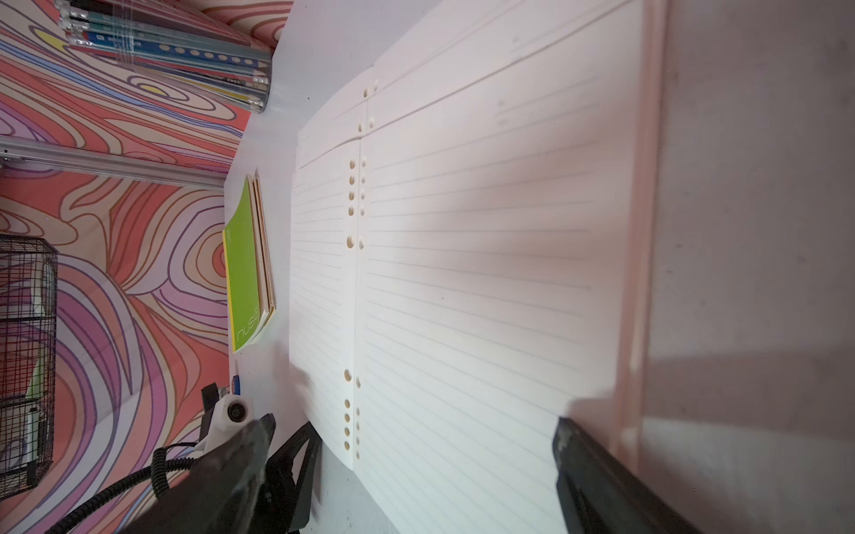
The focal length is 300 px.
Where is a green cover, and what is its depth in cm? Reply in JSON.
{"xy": [238, 236], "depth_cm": 48.1}
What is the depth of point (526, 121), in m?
0.11
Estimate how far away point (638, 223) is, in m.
0.09
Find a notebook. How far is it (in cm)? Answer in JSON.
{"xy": [250, 295], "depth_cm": 42.4}
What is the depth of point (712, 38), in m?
0.07
